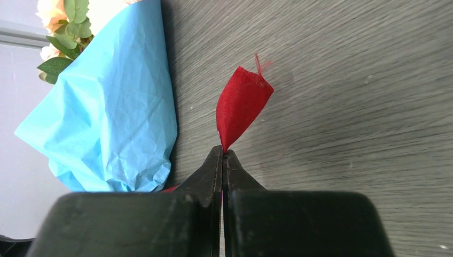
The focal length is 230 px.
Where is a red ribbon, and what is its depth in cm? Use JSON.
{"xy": [247, 92], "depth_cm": 12.9}
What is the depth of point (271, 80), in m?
0.164
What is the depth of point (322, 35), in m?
0.137
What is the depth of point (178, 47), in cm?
24.1
